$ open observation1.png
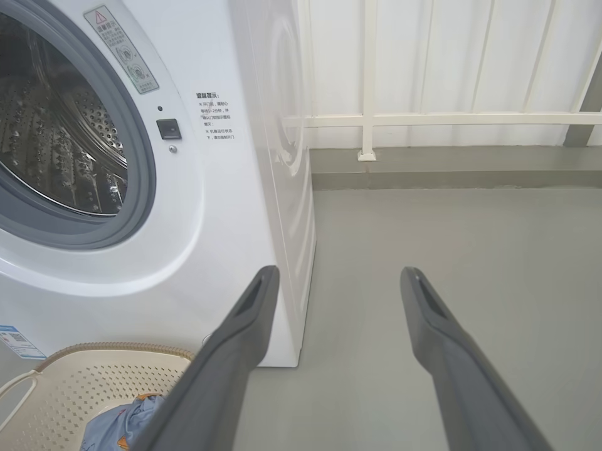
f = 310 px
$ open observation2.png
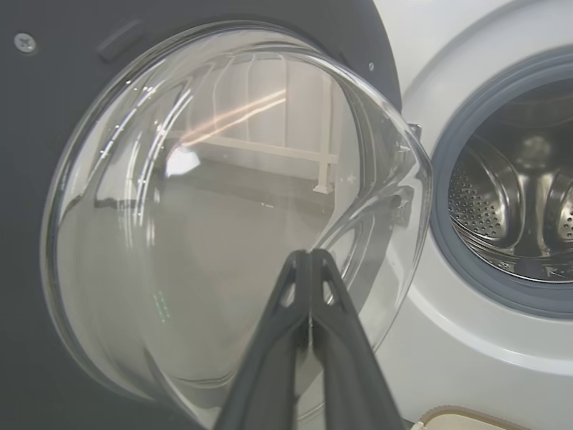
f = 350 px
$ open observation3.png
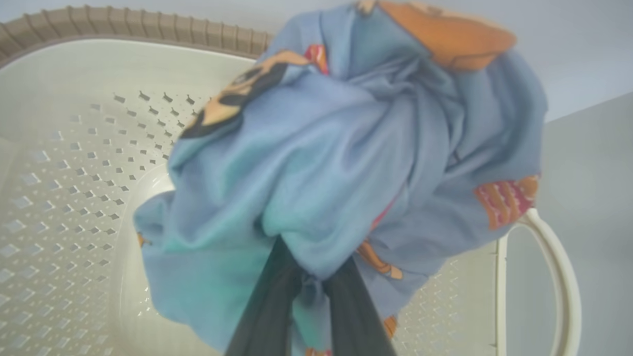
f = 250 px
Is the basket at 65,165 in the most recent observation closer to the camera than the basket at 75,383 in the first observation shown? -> yes
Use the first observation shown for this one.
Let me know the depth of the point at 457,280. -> 73.0 centimeters
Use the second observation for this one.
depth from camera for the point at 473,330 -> 48.4 centimeters
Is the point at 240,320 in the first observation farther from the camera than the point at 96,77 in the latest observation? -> no
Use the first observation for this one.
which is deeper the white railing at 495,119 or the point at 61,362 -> the white railing at 495,119
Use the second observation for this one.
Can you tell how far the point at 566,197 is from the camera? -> 63.9 centimeters
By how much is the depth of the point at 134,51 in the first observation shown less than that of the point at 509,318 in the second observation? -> 13.8 centimeters
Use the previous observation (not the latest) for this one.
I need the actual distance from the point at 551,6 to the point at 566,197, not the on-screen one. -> 45.4 centimeters
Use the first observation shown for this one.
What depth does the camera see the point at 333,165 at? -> 124.2 centimeters
